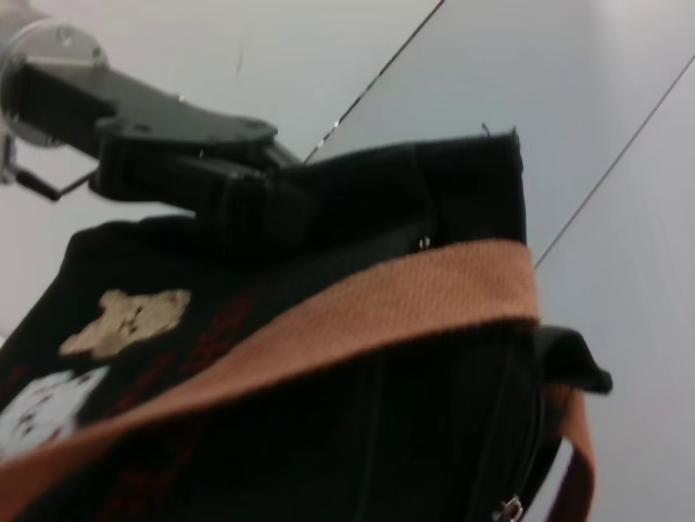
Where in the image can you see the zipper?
(530, 429)

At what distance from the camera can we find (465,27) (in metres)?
0.910

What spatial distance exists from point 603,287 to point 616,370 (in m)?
0.085

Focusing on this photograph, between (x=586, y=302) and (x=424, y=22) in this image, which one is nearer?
(x=586, y=302)

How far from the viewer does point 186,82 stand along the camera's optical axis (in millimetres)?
773

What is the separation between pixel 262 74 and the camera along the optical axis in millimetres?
828

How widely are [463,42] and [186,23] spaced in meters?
0.370

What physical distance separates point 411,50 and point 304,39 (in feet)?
0.549

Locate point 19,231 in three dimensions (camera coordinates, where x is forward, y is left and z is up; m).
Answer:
(0.726, 0.367, 0.034)

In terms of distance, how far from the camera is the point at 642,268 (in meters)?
0.633

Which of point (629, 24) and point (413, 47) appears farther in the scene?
point (413, 47)

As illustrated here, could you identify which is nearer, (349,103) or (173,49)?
(173,49)

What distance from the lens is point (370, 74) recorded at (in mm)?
926

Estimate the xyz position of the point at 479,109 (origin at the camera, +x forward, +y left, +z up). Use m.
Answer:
(0.822, -0.155, 0.191)

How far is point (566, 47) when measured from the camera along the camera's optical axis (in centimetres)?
81.7

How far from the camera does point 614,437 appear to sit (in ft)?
1.857

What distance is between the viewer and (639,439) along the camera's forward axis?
1.829 ft

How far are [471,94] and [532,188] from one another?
0.178 m
